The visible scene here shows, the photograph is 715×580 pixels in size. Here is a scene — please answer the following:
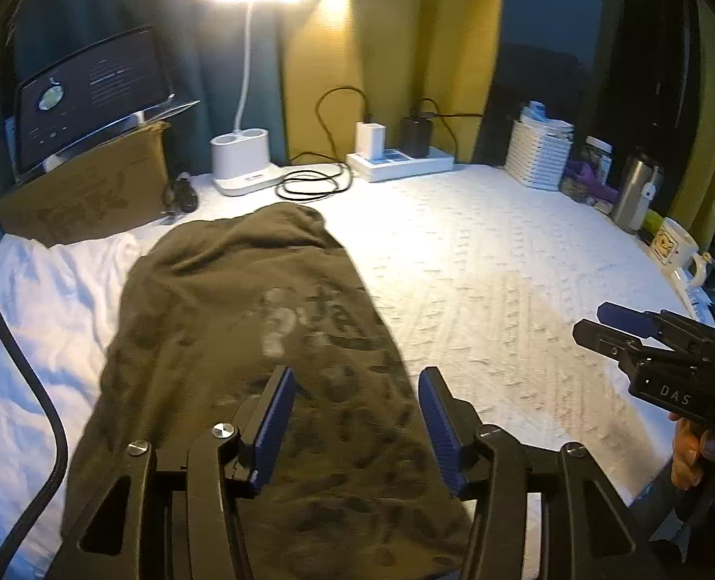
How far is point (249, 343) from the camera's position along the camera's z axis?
0.626ft

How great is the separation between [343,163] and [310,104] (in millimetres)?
120

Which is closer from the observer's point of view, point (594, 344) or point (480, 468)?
point (480, 468)

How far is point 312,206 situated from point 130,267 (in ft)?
0.776

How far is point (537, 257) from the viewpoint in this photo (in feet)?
1.109

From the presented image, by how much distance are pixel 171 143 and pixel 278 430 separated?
490mm

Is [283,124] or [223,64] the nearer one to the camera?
[223,64]

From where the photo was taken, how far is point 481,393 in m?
0.205

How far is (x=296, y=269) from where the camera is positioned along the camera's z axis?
0.841ft

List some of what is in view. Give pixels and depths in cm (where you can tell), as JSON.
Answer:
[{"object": "bedcover", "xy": [505, 278], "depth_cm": 30.4}, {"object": "garment", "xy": [260, 365], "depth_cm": 17.6}, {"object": "sheet", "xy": [40, 316]}]

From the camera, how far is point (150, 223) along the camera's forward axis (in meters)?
0.338

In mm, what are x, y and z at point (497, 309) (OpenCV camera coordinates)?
(136, 18, 269)

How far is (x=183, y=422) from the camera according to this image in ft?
0.468

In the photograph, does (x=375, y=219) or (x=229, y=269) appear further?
(x=375, y=219)

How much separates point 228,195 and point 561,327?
0.455 metres

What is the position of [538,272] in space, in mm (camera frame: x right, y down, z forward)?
(219, -22, 316)

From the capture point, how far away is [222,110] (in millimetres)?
373

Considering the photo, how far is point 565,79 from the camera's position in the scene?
39.4cm
